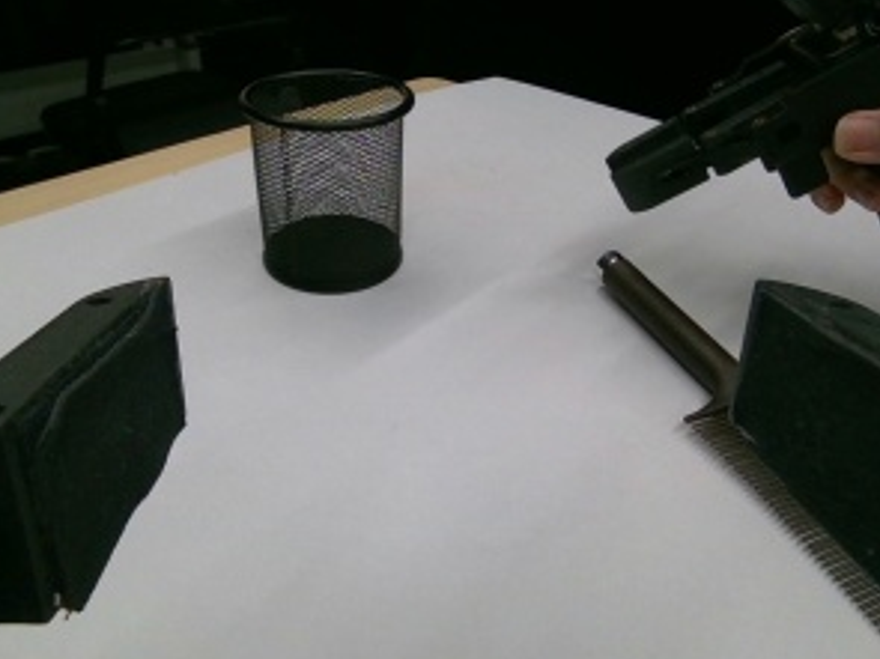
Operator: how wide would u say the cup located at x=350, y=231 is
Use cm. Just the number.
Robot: 7.5
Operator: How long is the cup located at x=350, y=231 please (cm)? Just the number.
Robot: 12.7
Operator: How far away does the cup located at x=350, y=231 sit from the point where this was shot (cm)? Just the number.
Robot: 34.5
